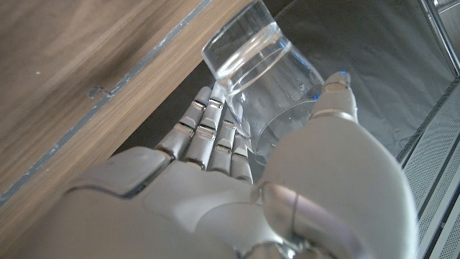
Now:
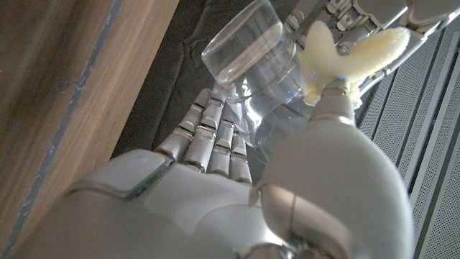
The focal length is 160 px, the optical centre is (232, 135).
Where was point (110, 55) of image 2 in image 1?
[150, 71]
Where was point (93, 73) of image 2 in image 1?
[127, 84]
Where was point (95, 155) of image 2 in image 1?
[95, 155]
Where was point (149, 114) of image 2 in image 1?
[163, 127]
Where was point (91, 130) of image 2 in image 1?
[102, 133]
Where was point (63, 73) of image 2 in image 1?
[100, 80]
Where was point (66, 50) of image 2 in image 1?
[113, 61]
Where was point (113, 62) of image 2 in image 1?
[149, 77]
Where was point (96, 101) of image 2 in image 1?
[119, 107]
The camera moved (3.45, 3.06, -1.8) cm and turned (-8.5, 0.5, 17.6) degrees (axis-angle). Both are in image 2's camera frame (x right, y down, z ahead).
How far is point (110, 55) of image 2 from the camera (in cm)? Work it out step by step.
Same point in image 1: (150, 71)
Lens distortion: small, but non-square pixels can throw off triangulation
Estimated depth ≈ 23.8 cm
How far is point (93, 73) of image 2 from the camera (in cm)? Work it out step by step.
Same point in image 1: (127, 84)
Lens distortion: small, but non-square pixels can throw off triangulation
Estimated depth ≈ 21.6 cm
